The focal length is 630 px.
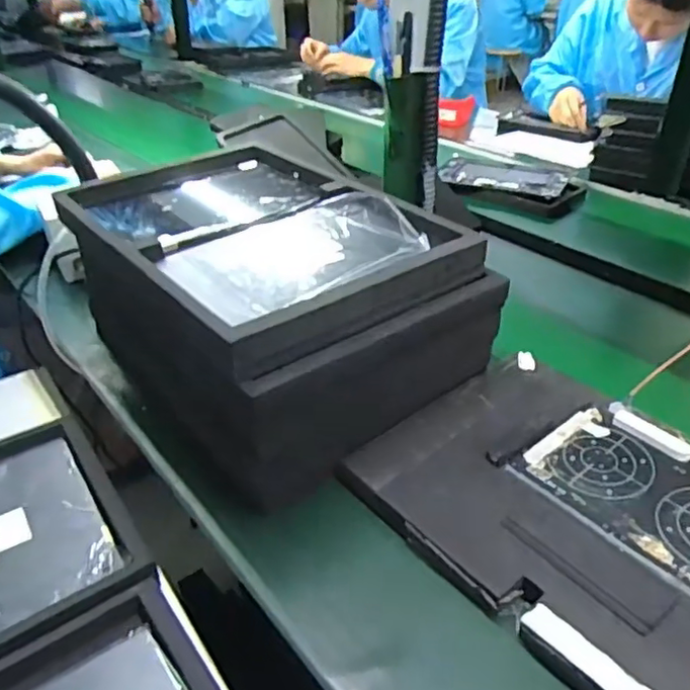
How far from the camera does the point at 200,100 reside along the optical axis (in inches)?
73.18

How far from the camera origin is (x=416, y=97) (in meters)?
0.660

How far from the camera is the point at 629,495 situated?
20.57 inches

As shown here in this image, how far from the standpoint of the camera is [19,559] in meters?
0.650

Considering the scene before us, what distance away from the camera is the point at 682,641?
1.378 ft

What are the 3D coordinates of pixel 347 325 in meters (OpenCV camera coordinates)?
(0.002, -0.017, 0.539)

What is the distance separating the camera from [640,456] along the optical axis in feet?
1.828

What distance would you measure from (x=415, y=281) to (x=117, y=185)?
0.424 m

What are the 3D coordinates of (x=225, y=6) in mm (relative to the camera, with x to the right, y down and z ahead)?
(-489, -1380, 2561)

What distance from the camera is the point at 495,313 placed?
62.7cm

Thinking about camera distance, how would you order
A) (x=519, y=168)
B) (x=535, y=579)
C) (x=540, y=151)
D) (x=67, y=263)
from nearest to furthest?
(x=535, y=579)
(x=67, y=263)
(x=519, y=168)
(x=540, y=151)

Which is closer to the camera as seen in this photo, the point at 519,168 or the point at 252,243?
the point at 252,243

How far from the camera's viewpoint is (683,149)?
3.679 feet

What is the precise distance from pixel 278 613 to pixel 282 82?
1.832 m

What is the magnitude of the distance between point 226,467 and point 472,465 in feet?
0.737

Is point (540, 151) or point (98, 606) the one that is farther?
point (540, 151)

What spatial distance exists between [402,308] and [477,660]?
286mm

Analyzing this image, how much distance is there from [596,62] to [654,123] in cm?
52.4

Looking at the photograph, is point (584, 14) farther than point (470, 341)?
Yes

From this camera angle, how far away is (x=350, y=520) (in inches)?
21.27

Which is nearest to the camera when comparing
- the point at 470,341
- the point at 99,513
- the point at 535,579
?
the point at 535,579

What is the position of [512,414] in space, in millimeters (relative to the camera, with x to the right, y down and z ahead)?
(162, 67, 608)

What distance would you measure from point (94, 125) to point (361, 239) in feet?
4.254
